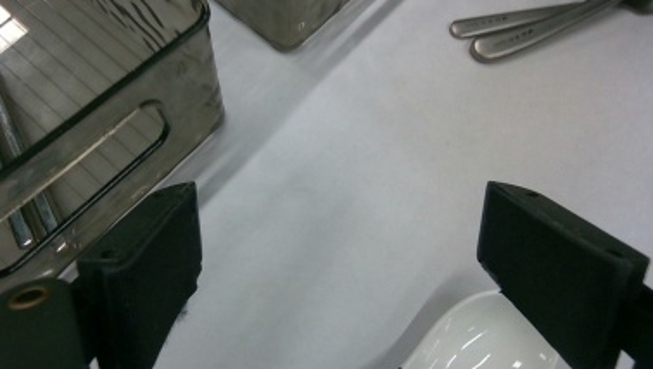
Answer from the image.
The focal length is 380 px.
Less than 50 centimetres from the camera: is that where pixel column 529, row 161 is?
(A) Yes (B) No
A

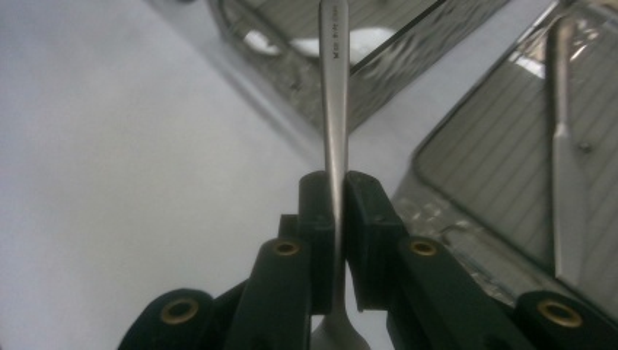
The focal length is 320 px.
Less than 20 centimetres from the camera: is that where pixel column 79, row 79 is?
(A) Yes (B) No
B

